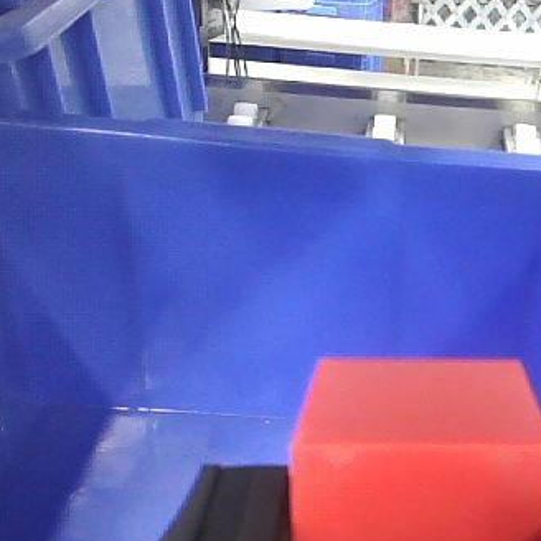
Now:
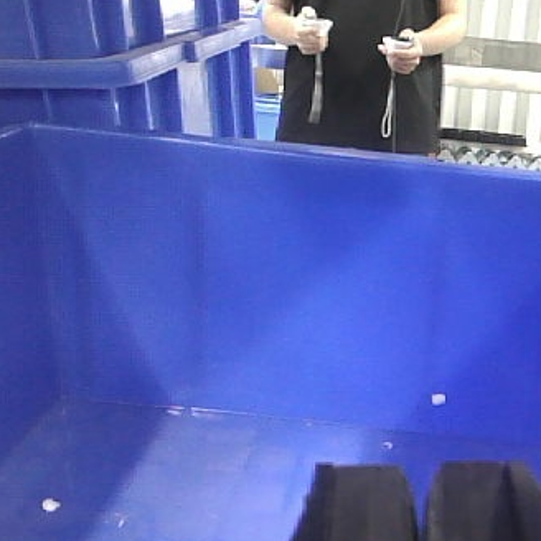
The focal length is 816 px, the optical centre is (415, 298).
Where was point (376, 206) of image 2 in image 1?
[326, 201]
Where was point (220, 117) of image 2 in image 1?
[153, 37]
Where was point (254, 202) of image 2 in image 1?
[186, 197]
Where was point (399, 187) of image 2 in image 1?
[352, 179]
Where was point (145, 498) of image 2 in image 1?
[90, 533]
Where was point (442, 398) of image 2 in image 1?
hidden
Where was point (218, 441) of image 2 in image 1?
[168, 450]
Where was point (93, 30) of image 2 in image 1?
out of view
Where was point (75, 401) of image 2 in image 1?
[9, 405]
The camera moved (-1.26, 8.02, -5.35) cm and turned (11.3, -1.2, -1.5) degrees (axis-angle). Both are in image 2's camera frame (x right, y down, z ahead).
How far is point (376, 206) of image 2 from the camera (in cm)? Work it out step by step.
In image 1: (326, 201)
Lens distortion: small
With the camera's turn undone = (326, 201) rotated by (-11.3, 1.2, 1.5) degrees = (344, 360)
Disparity in y = 360 − 206 = 154 px
Pixels from centre = 360 − 298 = 62 px
Depth = (focal length × move down − pixels from centre × move ahead) / disparity = (816 × 8.02 − 62 × (-5.35)) / 154 = (6544.32 − (-331.7)) / 154 = 6876.02 / 154 = 44.6 cm
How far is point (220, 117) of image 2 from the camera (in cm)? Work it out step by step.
In image 1: (153, 37)
Lens distortion: small
With the camera's turn undone = (153, 37) rotated by (-11.3, 1.2, 1.5) degrees = (187, 201)
Disparity in y = 201 − 117 = 84 px
Pixels from centre = 201 − 298 = -97 px
Depth = (focal length × move down − pixels from centre × move ahead) / disparity = (816 × 8.02 − (-97) × (-5.35)) / 84 = (6544.32 − 518.95) / 84 = 6025.37 / 84 = 71.7 cm
